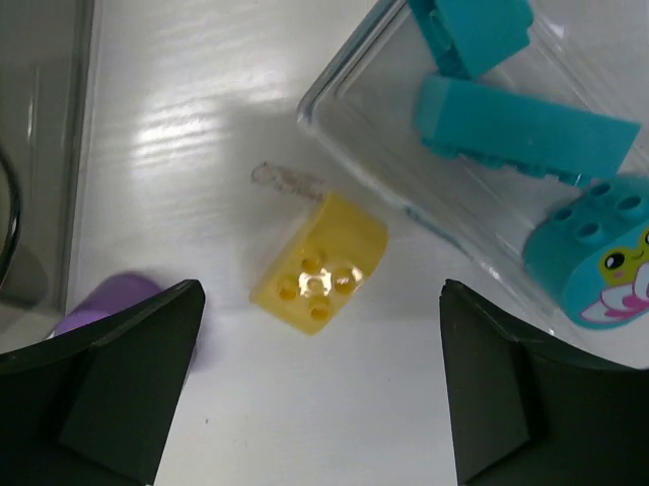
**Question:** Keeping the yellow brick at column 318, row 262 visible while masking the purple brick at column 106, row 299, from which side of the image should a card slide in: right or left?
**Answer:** left

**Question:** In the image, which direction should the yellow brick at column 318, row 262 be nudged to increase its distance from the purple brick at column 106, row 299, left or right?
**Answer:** right

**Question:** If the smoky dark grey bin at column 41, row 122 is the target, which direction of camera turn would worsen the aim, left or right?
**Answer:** right

